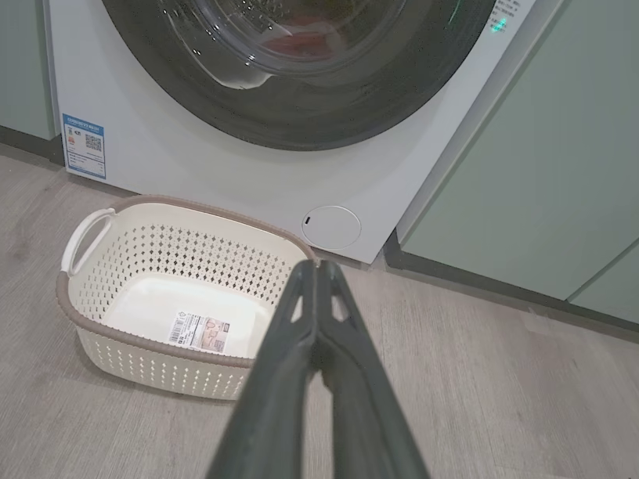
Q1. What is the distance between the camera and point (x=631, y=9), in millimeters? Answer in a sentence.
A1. The camera sees point (x=631, y=9) at a depth of 447 millimeters.

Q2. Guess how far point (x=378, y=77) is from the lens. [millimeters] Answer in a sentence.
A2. The camera sees point (x=378, y=77) at a depth of 500 millimeters.

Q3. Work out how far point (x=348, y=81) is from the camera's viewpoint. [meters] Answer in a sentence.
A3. The camera sees point (x=348, y=81) at a depth of 0.510 meters.

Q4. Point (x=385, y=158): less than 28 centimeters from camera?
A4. No

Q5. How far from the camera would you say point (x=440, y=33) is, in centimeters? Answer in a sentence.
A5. In this image, the depth of point (x=440, y=33) is roughly 45.5 centimeters.

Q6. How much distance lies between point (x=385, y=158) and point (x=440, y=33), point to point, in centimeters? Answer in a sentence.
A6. Point (x=440, y=33) lies at a distance from point (x=385, y=158) of about 20.8 centimeters.

